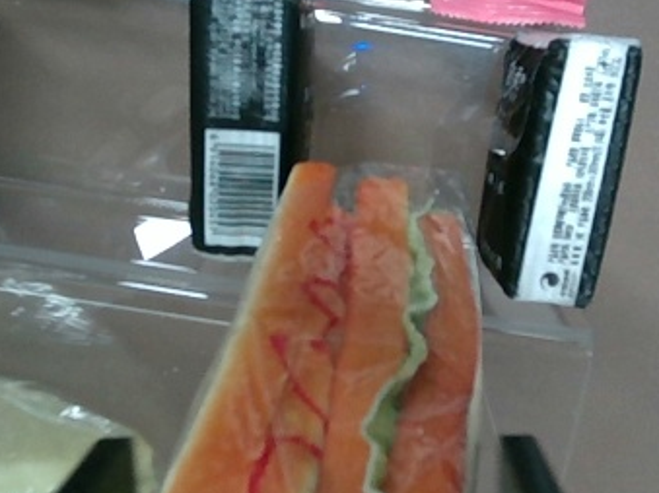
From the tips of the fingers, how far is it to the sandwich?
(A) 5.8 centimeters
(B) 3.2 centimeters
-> (B)
